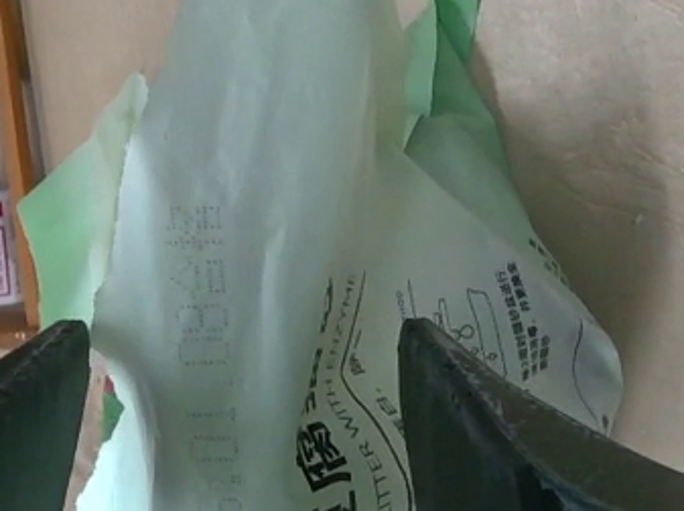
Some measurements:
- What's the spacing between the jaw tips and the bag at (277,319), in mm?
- About 24 millimetres straight-line.
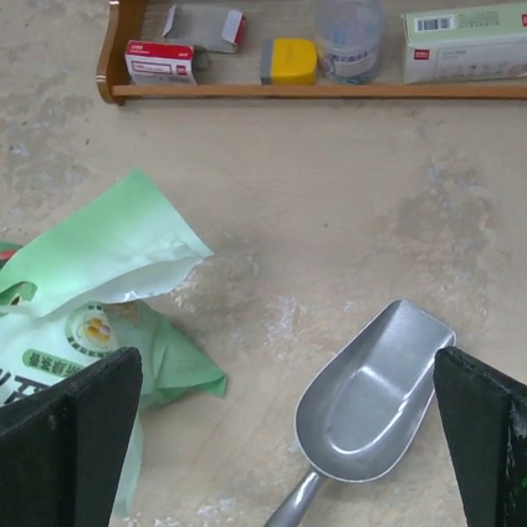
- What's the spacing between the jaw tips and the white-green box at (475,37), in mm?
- About 374 millimetres straight-line.
